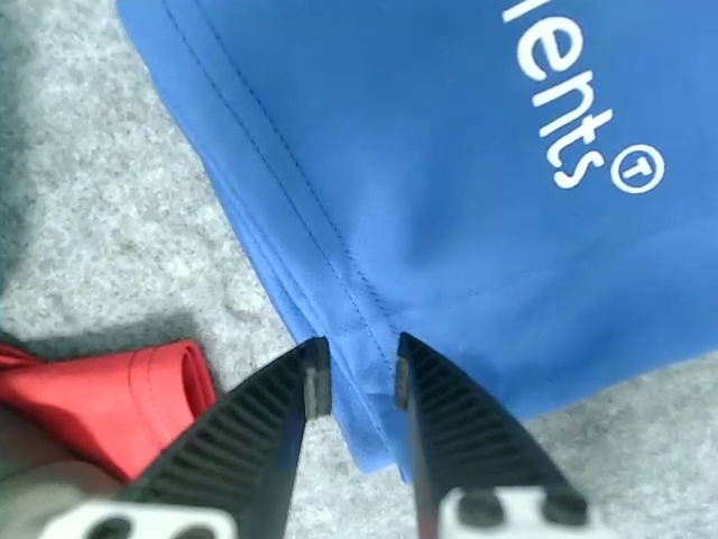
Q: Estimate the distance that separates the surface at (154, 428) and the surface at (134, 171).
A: 7 cm.
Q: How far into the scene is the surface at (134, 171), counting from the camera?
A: 14 cm.
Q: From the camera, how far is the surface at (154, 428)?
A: 14 cm.
